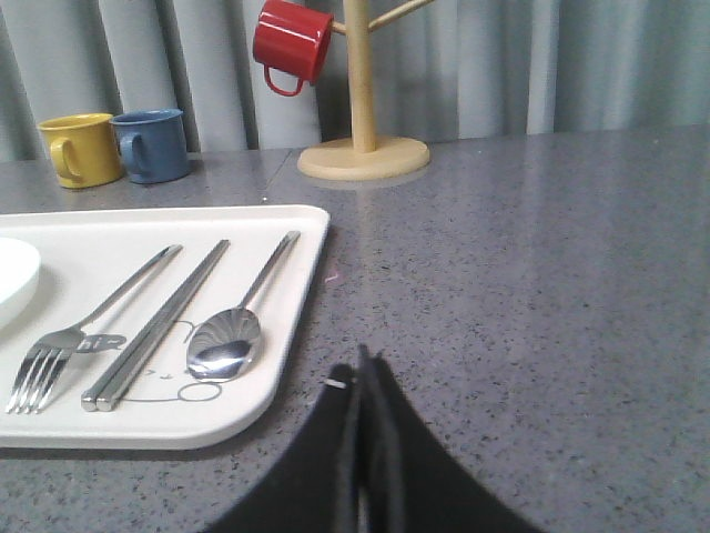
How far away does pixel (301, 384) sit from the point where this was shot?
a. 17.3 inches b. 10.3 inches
b
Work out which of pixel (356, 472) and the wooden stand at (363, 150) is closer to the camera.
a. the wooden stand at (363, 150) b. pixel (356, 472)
b
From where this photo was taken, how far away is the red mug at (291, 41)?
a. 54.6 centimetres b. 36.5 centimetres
a
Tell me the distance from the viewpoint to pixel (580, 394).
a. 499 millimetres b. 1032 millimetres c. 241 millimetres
c
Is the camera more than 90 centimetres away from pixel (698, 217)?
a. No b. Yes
a
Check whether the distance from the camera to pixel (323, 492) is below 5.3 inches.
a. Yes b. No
a
